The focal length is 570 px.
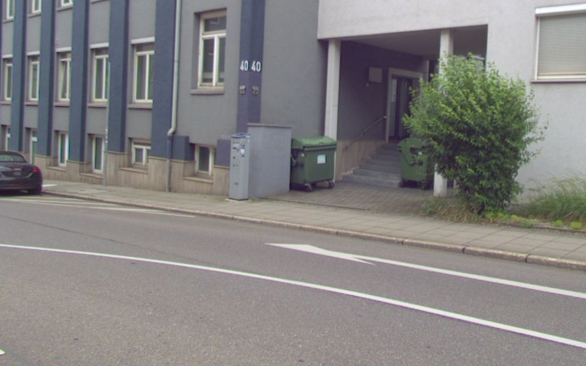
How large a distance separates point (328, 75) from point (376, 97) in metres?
3.00

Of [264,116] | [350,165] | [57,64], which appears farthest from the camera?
[57,64]

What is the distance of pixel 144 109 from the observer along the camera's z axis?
18.7 m

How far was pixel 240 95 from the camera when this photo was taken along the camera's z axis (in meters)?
15.1

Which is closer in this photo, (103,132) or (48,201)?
(48,201)

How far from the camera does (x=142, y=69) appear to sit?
795 inches

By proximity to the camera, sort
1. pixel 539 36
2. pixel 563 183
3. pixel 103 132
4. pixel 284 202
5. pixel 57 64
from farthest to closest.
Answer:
pixel 57 64, pixel 103 132, pixel 284 202, pixel 539 36, pixel 563 183

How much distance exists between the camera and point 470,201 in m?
10.8

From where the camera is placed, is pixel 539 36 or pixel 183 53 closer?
pixel 539 36

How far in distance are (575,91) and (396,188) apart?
6.05 meters

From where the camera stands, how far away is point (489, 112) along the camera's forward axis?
1003 centimetres

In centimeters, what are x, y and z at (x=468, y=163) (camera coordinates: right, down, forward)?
(329, -35, 1039)

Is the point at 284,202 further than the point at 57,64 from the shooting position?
No

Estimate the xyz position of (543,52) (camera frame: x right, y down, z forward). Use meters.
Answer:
(5.61, -2.81, 12.09)

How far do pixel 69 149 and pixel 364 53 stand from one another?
12035mm

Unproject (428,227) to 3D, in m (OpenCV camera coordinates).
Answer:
(2.47, 0.78, 10.28)

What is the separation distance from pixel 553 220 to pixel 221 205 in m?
7.74

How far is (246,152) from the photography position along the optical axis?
14.5 meters

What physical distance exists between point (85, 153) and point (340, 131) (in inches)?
399

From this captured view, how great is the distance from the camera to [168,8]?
57.0ft

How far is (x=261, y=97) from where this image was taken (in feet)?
50.5

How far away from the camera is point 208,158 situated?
57.0 feet

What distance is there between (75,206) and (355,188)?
7.52 meters
